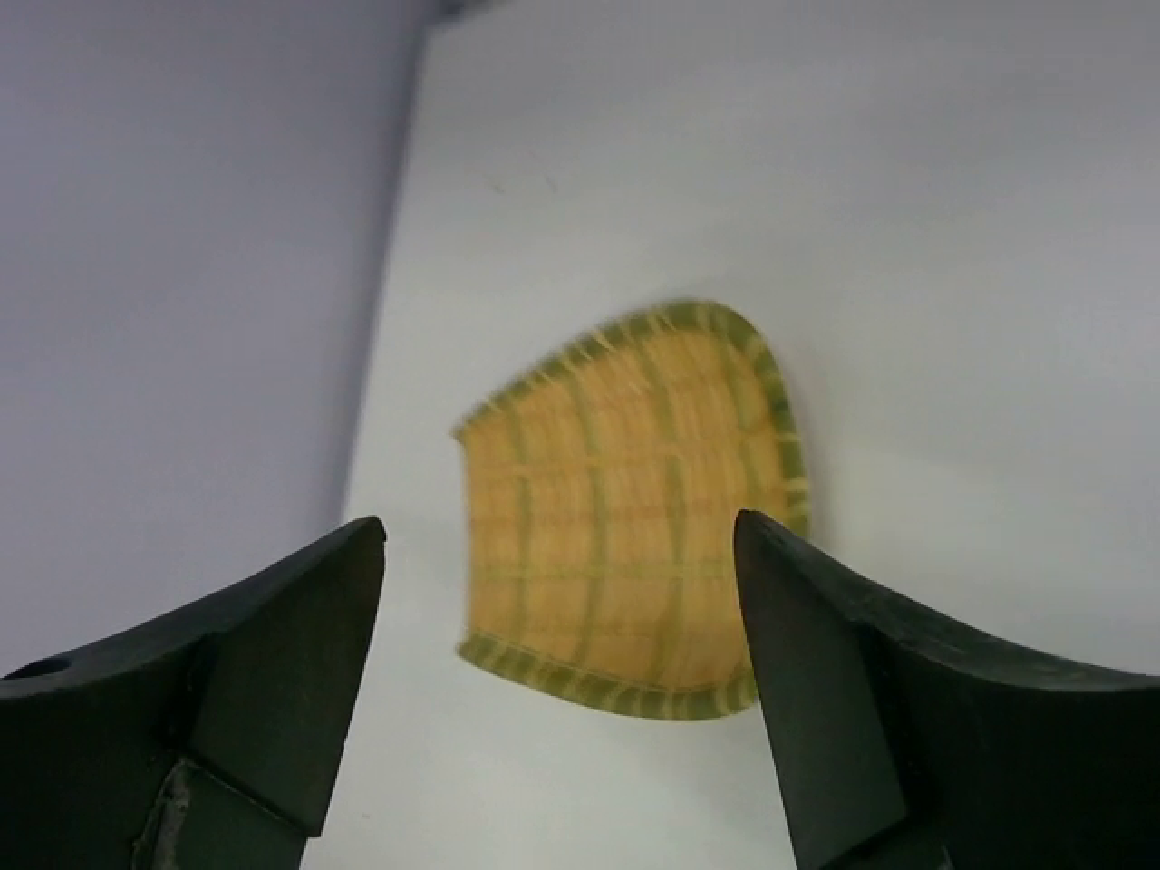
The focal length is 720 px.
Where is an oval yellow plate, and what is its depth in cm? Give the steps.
Position in the image: (626, 526)
Opposite edges: (627, 315), (637, 716)
Size in pixels = sqrt((637 - 627)**2 + (716 - 315)**2) = 401 px
True size ~ 16.8 cm
Depth = focal length * true size / size in pixels = 720 * 16.8 / 401 = 30.2 cm
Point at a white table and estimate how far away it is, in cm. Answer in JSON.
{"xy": [943, 272], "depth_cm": 25.4}
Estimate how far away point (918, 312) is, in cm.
25.9
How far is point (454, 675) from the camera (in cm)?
42.1
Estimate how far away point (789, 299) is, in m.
0.298
